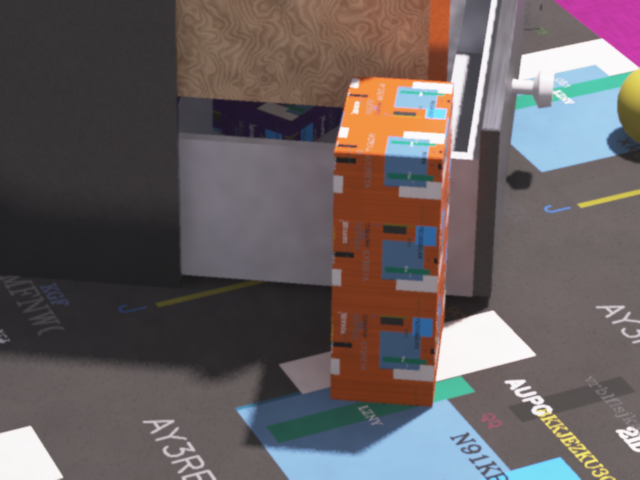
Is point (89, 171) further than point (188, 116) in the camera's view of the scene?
No

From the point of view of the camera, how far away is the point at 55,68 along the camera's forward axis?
1.551 m

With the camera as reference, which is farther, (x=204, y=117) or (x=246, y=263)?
(x=204, y=117)

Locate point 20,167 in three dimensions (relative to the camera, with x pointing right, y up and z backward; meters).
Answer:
(-0.192, 0.047, -1.591)

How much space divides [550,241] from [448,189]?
17.9 cm

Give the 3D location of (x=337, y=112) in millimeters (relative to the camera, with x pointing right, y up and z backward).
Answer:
(13, 92, -1793)

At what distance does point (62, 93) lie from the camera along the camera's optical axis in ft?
5.117

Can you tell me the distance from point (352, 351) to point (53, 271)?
241mm

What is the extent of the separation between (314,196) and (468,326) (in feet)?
0.424

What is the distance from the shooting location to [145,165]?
5.179 feet

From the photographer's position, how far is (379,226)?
144.8cm

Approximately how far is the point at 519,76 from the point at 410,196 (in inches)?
18.76

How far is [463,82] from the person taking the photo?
186.3cm

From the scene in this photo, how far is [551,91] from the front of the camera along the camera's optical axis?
171.1 cm

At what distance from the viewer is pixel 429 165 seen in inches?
56.03

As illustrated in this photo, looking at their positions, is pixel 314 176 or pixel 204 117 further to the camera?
pixel 204 117

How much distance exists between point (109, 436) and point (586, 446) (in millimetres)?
284

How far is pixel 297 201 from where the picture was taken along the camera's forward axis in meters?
1.589

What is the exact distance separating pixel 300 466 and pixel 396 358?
0.303ft

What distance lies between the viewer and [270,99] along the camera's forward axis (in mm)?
1554

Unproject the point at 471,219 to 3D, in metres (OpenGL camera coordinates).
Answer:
(0.097, 0.013, -1.580)
